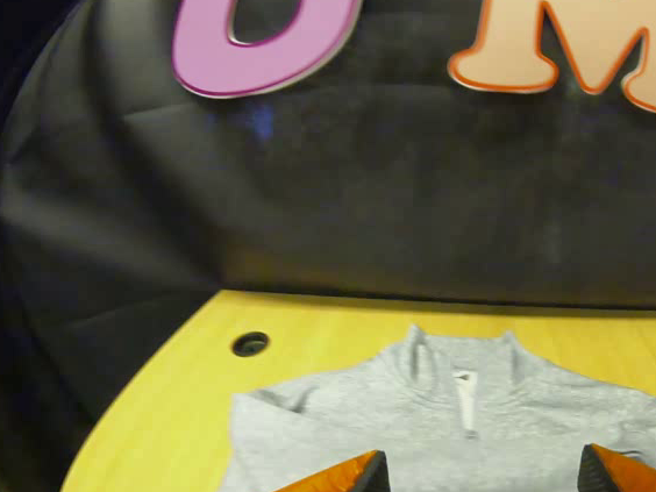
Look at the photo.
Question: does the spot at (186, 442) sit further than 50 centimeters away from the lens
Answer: No

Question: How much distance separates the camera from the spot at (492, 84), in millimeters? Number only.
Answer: 343

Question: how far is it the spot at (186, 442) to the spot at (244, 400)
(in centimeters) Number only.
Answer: 9.4

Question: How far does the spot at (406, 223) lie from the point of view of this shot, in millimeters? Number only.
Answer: 449

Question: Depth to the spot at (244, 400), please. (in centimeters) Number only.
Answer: 33.0

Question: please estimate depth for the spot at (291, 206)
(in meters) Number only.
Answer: 0.485

